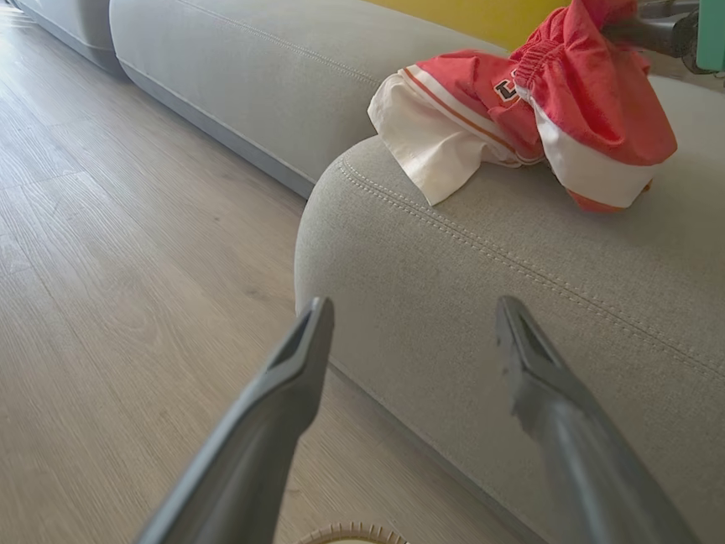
The estimated depth of the surface at <172, 154> from the camera is 111.2 cm.
The range from the camera to the surface at <423, 477> is 50.8 cm.
From the camera's viewpoint, the farther of the surface at <449, 188> and the surface at <7, 210> is the surface at <7, 210>.
The camera sees the surface at <171, 108> at a depth of 122.8 cm.
Seen from the camera, the surface at <450, 79> lies at a depth of 32.5 cm.
